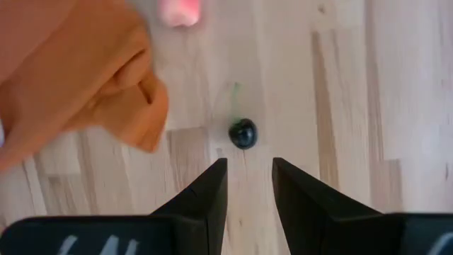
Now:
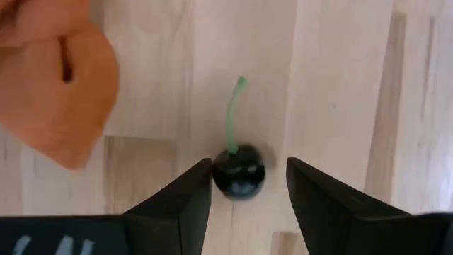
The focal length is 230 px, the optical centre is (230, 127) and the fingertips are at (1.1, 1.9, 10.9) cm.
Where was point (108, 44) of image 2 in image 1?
[158, 79]
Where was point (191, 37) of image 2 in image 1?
[204, 67]
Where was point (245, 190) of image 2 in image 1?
[248, 141]
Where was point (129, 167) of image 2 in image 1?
[182, 146]
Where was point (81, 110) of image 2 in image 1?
[154, 118]
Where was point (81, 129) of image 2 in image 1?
[154, 129]
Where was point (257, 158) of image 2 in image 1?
[251, 124]
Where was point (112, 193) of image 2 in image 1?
[175, 163]
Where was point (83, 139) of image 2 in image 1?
[155, 134]
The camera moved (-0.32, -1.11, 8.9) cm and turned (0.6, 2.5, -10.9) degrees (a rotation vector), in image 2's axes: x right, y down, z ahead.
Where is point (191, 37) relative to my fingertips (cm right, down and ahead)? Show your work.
Same point in image 1: (204, 67)
Lens distortion: small
Without the rotation = (204, 67) rotated by (-0.6, -2.5, 10.9) degrees = (206, 64)
Parallax in y = 64 − 37 = 27 px
Pixels from centre = 64 − 127 = -63 px
Depth = (focal length × move down − pixels from centre × move ahead) ÷ parallax = (230 × (-1.11) − (-63) × 8.9) ÷ 27 = (-255.3 − (-560.7)) ÷ 27 = 305.4 ÷ 27 = 11.3 cm
Right of the camera = (x − centre x) × depth ÷ focal length = (191 − 230) × 11.3 ÷ 230 = -1.9 cm
Down from the camera = (y − centre y) × depth ÷ focal length = (37 − 127) × 11.3 ÷ 230 = -4.4 cm
Offset = (right, down, depth) − fingertips = (-1.9, -4.4, 11.3) − (1.1, 1.9, 10.9) = (-3.0, -6.3, 0.4) cm
Between the fingers? no
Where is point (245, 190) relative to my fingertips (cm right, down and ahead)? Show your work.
Same point in image 1: (248, 141)
Lens distortion: small
Without the rotation = (248, 141) rotated by (-0.6, -2.5, 10.9) degrees = (235, 146)
Parallax in y = 146 − 190 = -44 px
Pixels from centre = 146 − 127 = 19 px
Depth = (focal length × move down − pixels from centre × move ahead) ÷ parallax = (230 × (-1.11) − 19 × 8.9) ÷ (-44) = (-255.3 − 169.1) ÷ (-44) = -424.4 ÷ (-44) = 9.6 cm
Right of the camera = (x − centre x) × depth ÷ focal length = (245 − 230) × 9.6 ÷ 230 = 0.6 cm
Down from the camera = (y − centre y) × depth ÷ focal length = (190 − 127) × 9.6 ÷ 230 = 2.6 cm
Offset = (right, down, depth) − fingertips = (0.6, 2.6, 9.6) − (1.1, 1.9, 10.9) = (-0.5, 0.7, -1.3) cm
Between the fingers? yes
